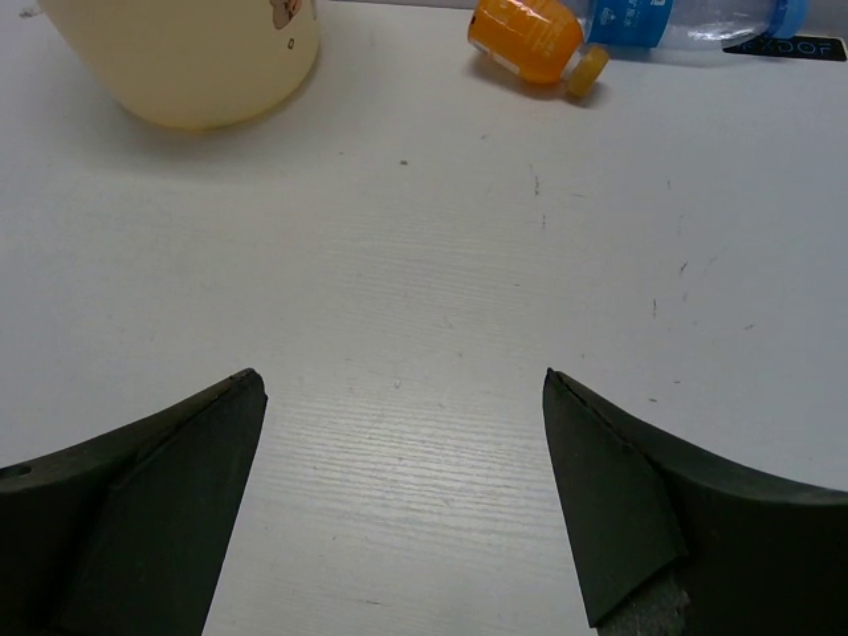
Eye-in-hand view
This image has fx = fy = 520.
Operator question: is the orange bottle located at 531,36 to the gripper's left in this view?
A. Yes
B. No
B.
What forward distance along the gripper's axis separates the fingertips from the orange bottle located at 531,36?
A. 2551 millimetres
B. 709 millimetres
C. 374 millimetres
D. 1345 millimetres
C.
